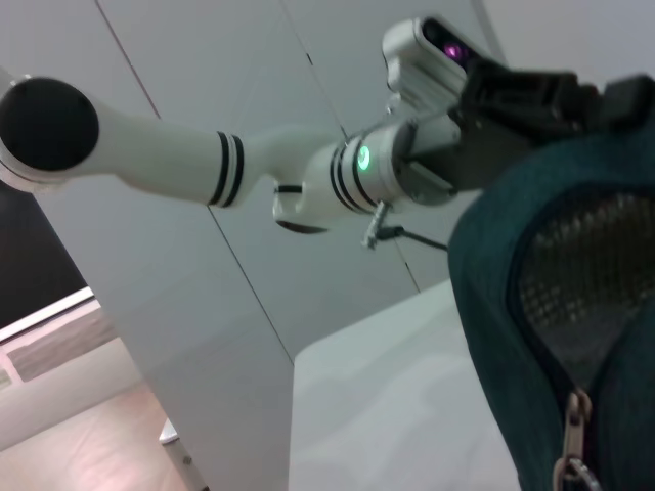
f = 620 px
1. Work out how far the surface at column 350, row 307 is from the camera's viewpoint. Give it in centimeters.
That's 135.8 centimeters.
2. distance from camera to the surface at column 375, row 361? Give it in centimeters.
Roughly 55.2 centimeters from the viewpoint.
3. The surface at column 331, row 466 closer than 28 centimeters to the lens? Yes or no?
No
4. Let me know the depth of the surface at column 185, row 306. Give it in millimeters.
I'd say 1373 millimeters.
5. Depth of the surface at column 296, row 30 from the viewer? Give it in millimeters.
1226 millimeters.
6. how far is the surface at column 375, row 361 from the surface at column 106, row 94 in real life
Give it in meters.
About 0.954 meters apart.
